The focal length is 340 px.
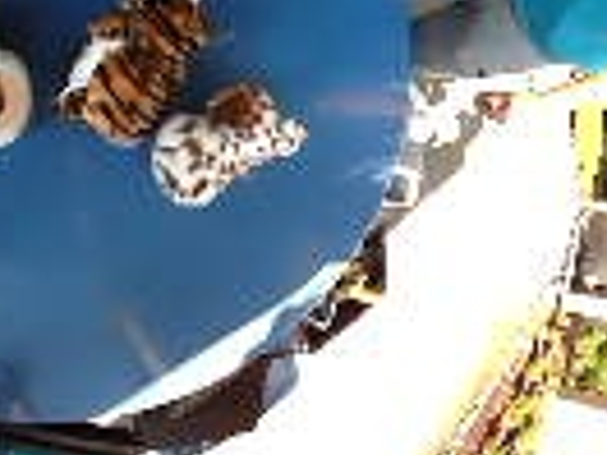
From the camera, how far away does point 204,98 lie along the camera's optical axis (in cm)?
36.9

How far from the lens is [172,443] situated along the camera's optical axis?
73.8cm

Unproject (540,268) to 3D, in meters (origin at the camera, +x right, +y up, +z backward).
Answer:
(4.286, -0.777, -5.615)

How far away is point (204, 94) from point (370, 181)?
13.36 inches

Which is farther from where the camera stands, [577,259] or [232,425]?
[577,259]

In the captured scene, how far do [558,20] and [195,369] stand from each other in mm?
902

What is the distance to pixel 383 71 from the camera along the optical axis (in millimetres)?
597

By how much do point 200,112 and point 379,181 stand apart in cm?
36.7

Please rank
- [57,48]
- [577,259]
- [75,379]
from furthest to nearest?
[577,259] > [75,379] > [57,48]

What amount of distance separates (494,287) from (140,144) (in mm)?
4639

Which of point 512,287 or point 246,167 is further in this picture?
point 512,287

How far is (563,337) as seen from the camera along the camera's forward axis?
6.617 meters

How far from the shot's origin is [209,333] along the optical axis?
1.388 feet

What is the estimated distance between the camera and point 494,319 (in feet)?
14.033

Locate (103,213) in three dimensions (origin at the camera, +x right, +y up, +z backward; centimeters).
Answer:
(-20.0, 1.2, -31.3)

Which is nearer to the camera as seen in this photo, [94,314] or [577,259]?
[94,314]

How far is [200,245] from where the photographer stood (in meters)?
0.397

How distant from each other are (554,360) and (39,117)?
861.2 cm

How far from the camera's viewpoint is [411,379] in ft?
9.506

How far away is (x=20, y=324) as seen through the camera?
0.266m

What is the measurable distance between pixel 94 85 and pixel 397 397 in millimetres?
3158

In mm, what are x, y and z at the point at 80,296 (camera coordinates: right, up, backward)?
(-225, -73, -307)

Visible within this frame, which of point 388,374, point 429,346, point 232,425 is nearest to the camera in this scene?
point 232,425
